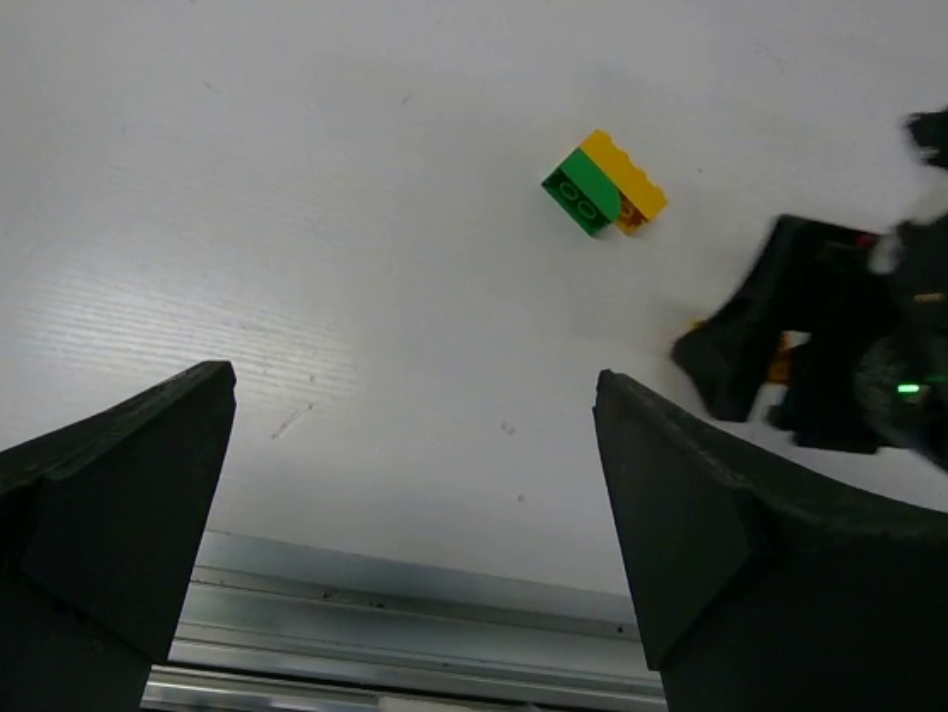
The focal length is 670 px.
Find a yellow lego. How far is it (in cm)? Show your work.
Pixel: (644, 200)
Edges: (581, 147), (650, 219)
Size in pixels = sqrt((650 - 581)**2 + (219 - 147)**2) = 100 px
Physical size ~ 6.1 cm
Distance = focal length * physical size / size in pixels = 670 * 6.1 / 100 = 40.9 cm
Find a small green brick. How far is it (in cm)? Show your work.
Pixel: (579, 184)
Edges: (559, 165), (613, 222)
Size in pixels = sqrt((613 - 559)**2 + (222 - 165)**2) = 79 px
Physical size ~ 4.7 cm
Distance = focal length * physical size / size in pixels = 670 * 4.7 / 79 = 39.9 cm
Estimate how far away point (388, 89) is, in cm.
41.6
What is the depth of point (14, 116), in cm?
36.8
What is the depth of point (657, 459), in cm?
10.7
